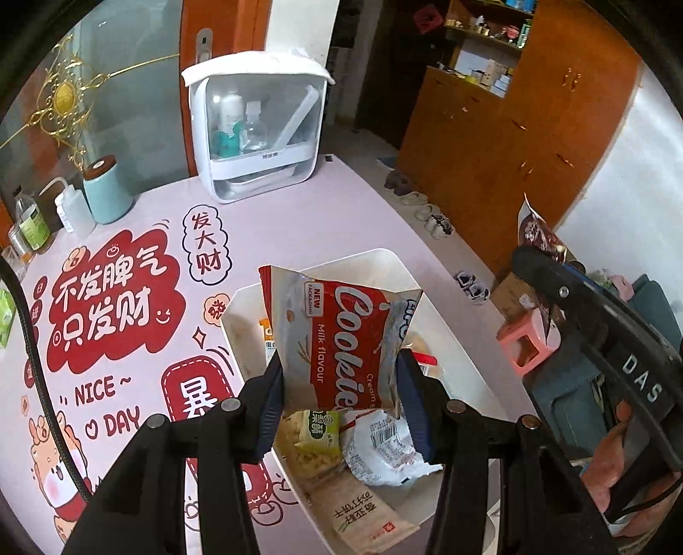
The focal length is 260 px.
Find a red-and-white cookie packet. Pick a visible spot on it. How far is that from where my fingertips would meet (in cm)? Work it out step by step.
Where the fingertips would meet: at (338, 358), depth ≈ 13.1 cm
Red-and-white cookie packet: at (337, 336), depth ≈ 11.2 cm
Forward = object depth - fingertip depth = 11.2 - 13.1 = -1.9 cm
Right of the fingertips ≈ 0.0 cm
Down from the fingertips ≈ -1.5 cm
Straight-line distance = sqrt(forward^2 + right^2 + down^2) = sqrt((-1.9)^2 + 0.0^2 + (-1.5)^2) = 2.4 cm
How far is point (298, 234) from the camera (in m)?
0.477
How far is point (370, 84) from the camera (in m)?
2.367
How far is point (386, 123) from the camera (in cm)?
251.4
